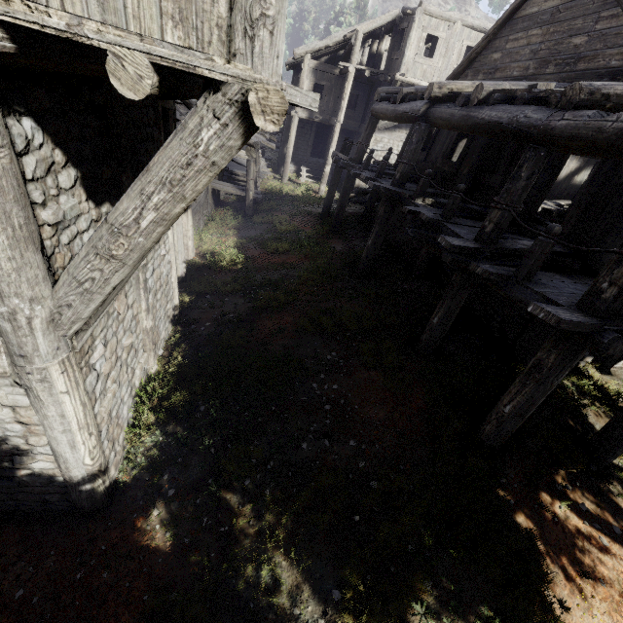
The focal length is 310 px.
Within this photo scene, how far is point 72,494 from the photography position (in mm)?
4602

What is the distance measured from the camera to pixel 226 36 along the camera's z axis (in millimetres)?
2275

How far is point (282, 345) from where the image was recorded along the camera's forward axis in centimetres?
772

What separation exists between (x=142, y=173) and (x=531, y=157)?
603 centimetres

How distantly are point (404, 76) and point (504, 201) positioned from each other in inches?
602

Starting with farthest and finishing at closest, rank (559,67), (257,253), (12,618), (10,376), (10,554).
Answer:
(257,253) > (559,67) > (10,554) > (12,618) > (10,376)

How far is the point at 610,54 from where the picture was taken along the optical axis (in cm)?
642

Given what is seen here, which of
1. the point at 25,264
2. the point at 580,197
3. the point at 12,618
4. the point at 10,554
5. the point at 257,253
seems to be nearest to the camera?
the point at 25,264

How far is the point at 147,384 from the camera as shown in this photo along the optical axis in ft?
21.2

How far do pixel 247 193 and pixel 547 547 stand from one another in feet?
55.0

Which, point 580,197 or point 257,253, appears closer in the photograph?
point 580,197

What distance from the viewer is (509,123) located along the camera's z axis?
5.80 meters

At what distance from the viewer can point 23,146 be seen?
2.86 m

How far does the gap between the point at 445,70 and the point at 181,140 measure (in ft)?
67.3

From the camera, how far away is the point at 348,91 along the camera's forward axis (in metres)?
18.9

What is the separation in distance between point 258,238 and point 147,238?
39.0 ft

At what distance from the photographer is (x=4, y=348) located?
3.18 meters

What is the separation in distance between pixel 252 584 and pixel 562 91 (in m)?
8.81

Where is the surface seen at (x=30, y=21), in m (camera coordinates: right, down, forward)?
(-1.84, -1.90, 2.04)

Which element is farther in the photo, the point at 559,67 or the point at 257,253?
the point at 257,253

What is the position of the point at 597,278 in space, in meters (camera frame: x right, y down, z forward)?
(3.75, -0.43, 4.09)

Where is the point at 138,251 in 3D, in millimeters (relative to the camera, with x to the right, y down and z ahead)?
(-1665, -577, 3002)

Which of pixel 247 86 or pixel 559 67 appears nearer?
pixel 247 86
